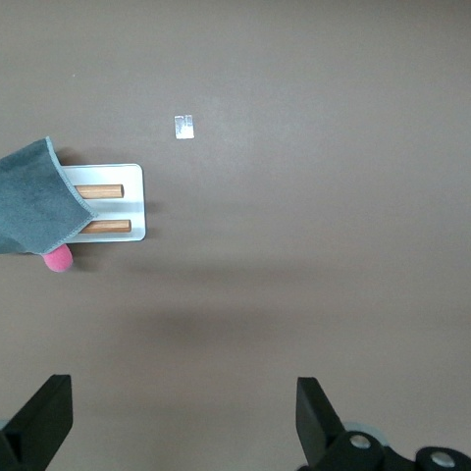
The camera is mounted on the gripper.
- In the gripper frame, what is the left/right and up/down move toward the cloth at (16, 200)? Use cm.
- You'd move 19 cm to the left and 8 cm up.
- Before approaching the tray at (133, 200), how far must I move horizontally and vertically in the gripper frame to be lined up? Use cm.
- The sideways and vertical offset from the gripper's axis to the tray at (133, 200) is 10 cm to the left and 8 cm up.
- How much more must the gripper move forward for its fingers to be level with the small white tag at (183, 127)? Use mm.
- About 372 mm along the axis.
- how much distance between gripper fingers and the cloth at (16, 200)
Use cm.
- It measures 32 cm.
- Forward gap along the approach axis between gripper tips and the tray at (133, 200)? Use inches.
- The tray at (133, 200) is 15 in ahead.
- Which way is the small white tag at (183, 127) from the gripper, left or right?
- Left, that's it.
